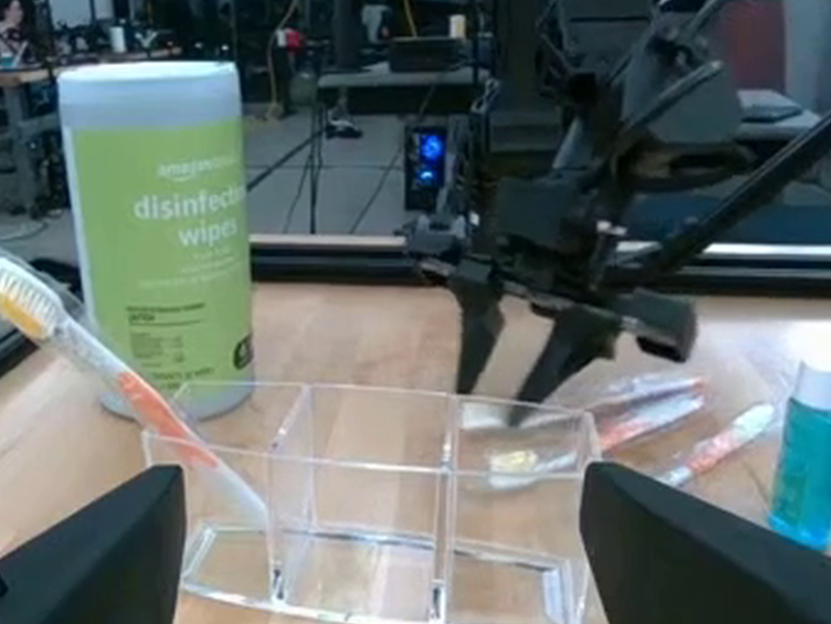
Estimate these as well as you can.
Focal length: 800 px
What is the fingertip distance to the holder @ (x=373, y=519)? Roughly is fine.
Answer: ~12 inches
